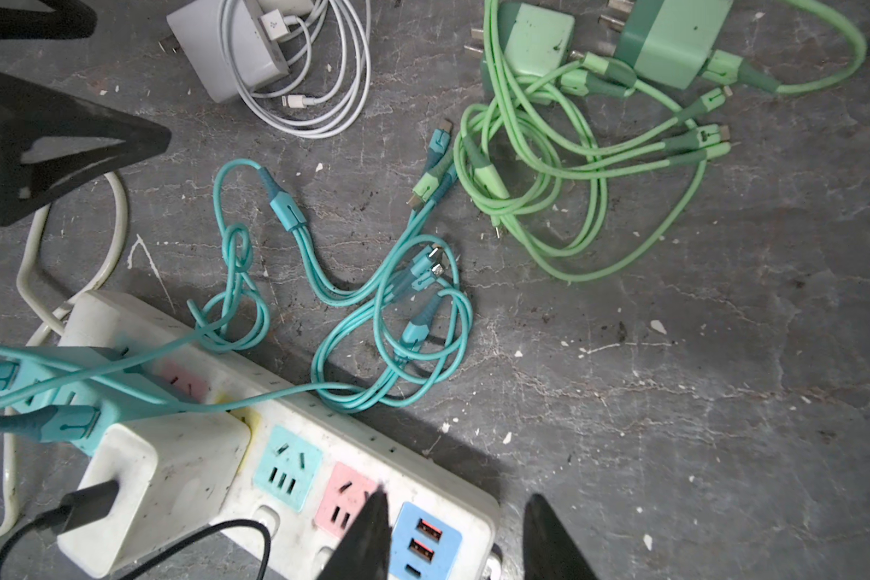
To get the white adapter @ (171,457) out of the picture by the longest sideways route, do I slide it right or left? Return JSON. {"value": "right"}
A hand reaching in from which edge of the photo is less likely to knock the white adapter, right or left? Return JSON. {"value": "right"}
